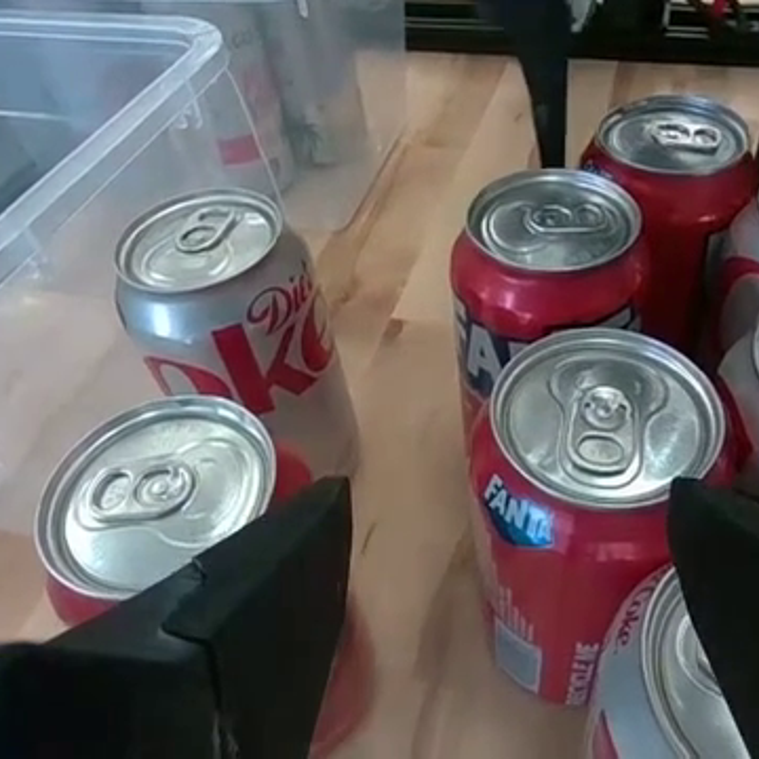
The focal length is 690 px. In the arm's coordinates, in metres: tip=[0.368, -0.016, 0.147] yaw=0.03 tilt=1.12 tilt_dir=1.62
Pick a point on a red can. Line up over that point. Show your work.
Red can: pixel (667, 148)
Where the gripper would land: below the image
Offset right in the image ≈ 0.063 m
Offset up in the image ≈ 0.157 m
Image right, in the arm's axes = (cos(yaw), sin(yaw)) = (cos(0.03), sin(0.03)) = (1.000, 0.030)
Image up, in the arm's axes = (-sin(yaw), cos(yaw)) = (-0.030, 1.000)
Move = offset right × image right + offset up × image up = 0.063 × (1.000, 0.030) + 0.157 × (-0.030, 1.000) = (0.058, 0.159) m
Target = tip + move = (0.368, -0.016) + (0.058, 0.159) = (0.426, 0.143) m
Length of the move = √(0.058² + 0.159²) = 0.169 m
Already lined up (within 0.02 m)? 0.169 ≥ 0.02, so no
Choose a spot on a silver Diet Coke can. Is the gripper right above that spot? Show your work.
Silver Diet Coke can: pixel (663, 717)
Where the gripper would land: below the image
Offset right in the image ≈ 0.024 m
Offset up in the image ≈ -0.023 m (measured parallel to the ground, though from here the point appears above the landing spot)
Image right, in the arm's axes = (cos(yaw), sin(yaw)) = (cos(0.03), sin(0.03)) = (1.000, 0.030)
Image up, in the arm's axes = (-sin(yaw), cos(yaw)) = (-0.030, 1.000)
Move = offset right × image right + offset up × image up = 0.024 × (1.000, 0.030) + (-0.023) × (-0.030, 1.000) = (0.025, -0.022) m
Target = tip + move = (0.368, -0.016) + (0.025, -0.022) = (0.393, -0.038) m
Length of the move = √(0.025² + (-0.022)²) = 0.033 m
Lined up (within 0.02 m)? 0.033 ≥ 0.02, so no
